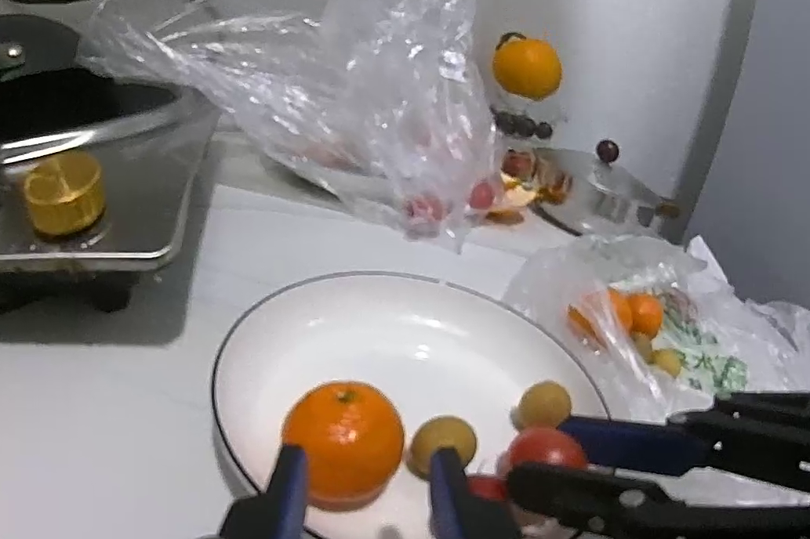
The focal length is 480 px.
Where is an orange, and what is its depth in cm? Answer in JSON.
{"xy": [343, 443], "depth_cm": 15.3}
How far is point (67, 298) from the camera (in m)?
0.250
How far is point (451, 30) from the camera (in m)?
0.360
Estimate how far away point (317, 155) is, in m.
0.390
